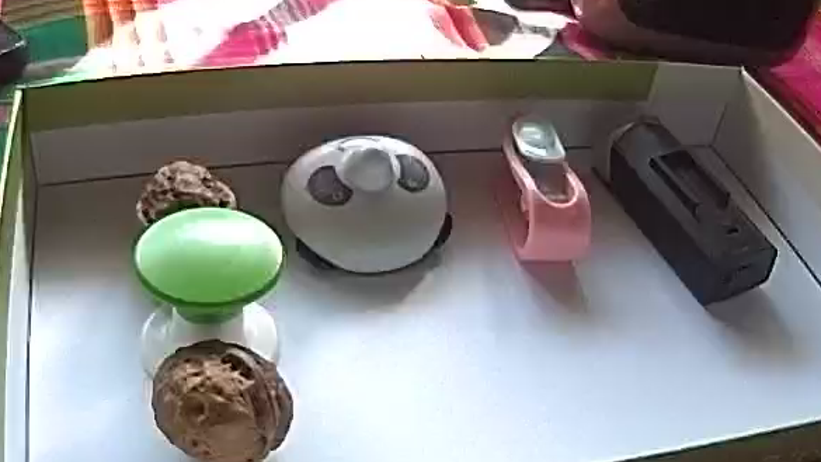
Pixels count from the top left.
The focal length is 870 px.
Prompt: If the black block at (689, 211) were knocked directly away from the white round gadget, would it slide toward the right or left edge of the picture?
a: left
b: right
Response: b

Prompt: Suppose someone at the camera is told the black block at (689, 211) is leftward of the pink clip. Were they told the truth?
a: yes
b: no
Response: b

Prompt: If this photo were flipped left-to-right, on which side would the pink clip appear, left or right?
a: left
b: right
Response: a

